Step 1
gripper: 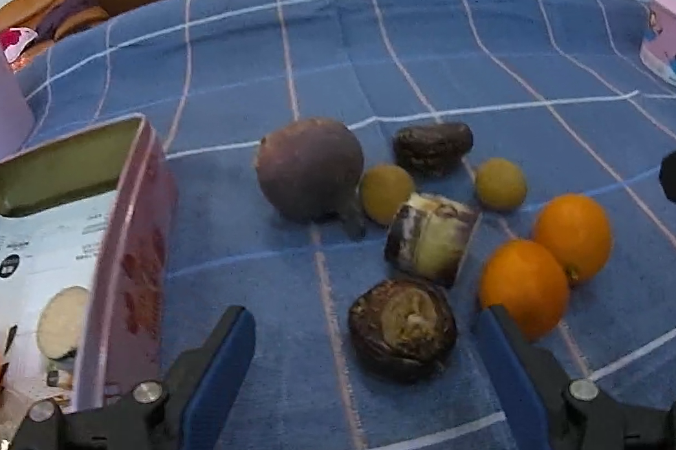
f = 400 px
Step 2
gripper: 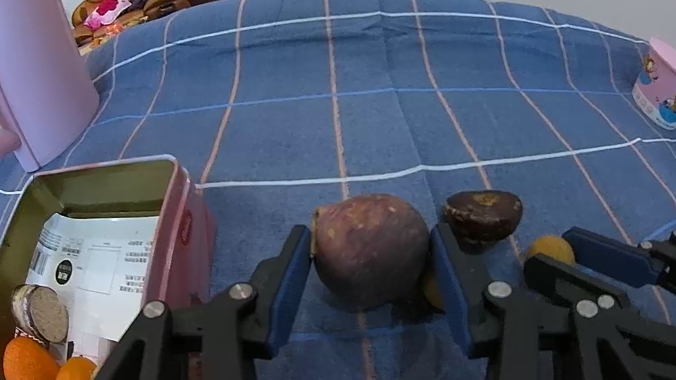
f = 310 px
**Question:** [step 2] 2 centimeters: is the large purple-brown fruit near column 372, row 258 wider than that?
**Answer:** yep

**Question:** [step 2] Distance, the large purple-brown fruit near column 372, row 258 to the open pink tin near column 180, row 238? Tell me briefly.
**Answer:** Roughly 8.2 centimeters in a straight line.

